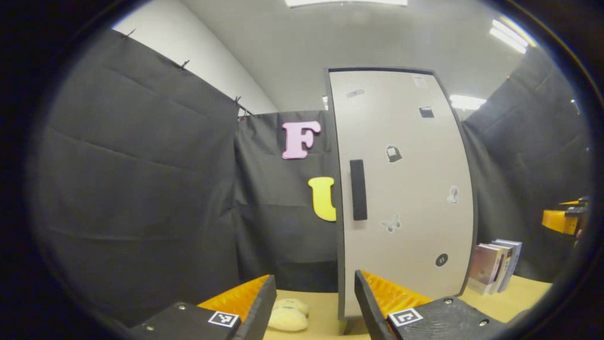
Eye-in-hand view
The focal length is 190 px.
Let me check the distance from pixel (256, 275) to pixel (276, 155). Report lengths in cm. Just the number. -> 92
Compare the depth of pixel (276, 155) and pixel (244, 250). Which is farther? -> pixel (276, 155)
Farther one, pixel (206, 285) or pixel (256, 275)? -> pixel (256, 275)
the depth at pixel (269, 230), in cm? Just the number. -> 106
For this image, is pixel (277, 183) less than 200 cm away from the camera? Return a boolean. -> True
